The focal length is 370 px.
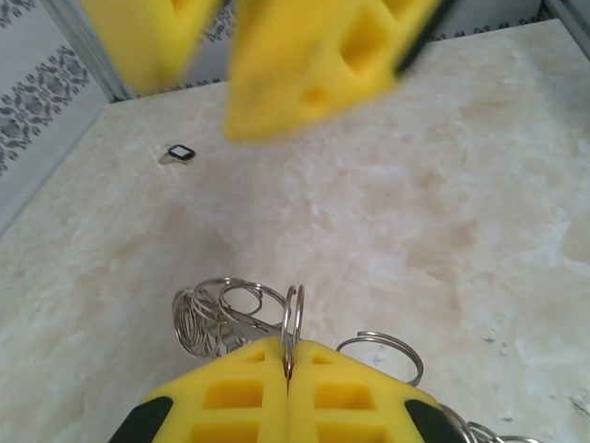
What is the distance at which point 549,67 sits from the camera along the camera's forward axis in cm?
40.9

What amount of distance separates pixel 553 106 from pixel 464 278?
8.78 inches

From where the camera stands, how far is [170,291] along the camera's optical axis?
1.113 ft

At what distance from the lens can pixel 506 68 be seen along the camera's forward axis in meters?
0.43

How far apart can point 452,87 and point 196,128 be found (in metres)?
0.34

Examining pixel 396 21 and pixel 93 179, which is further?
pixel 93 179

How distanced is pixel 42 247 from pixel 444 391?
45.5cm

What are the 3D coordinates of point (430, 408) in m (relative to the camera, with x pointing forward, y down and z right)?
(0.061, 0.031, 0.022)

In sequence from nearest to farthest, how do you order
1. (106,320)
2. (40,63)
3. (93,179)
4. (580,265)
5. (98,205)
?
(580,265) → (106,320) → (98,205) → (93,179) → (40,63)

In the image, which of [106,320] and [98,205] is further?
[98,205]

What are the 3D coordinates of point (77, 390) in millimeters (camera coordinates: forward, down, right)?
(295, 139, -178)

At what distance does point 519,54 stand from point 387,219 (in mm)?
288

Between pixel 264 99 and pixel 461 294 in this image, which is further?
pixel 461 294

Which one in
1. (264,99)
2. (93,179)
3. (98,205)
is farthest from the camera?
(93,179)

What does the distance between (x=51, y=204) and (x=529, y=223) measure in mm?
558

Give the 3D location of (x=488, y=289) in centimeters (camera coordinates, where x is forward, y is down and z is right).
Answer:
(26.3, 4.8, 13.7)

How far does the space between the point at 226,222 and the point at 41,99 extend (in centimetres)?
44.6

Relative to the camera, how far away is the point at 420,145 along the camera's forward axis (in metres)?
0.38

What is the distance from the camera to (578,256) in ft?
0.86

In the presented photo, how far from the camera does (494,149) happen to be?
35.1 cm

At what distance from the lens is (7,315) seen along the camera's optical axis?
37.6 centimetres

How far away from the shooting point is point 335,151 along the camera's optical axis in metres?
0.41

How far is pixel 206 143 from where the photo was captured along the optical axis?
492 millimetres
